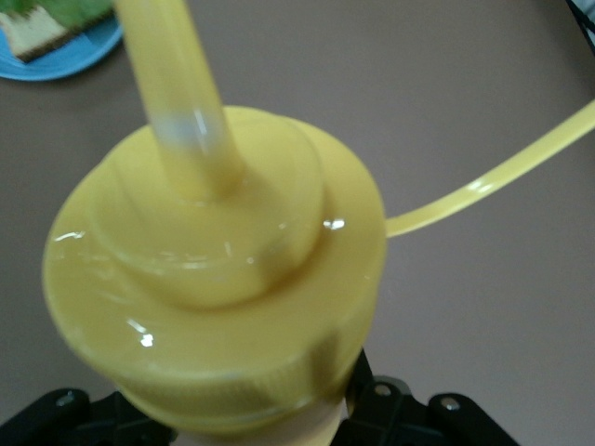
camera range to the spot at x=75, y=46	33.5 cm
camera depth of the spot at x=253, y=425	8.7 cm
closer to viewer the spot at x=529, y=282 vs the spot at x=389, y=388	the spot at x=389, y=388
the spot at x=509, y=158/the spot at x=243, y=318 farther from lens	the spot at x=509, y=158
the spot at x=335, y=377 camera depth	9.9 cm
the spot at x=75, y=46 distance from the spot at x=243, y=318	37.4 cm
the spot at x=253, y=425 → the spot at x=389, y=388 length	4.7 cm
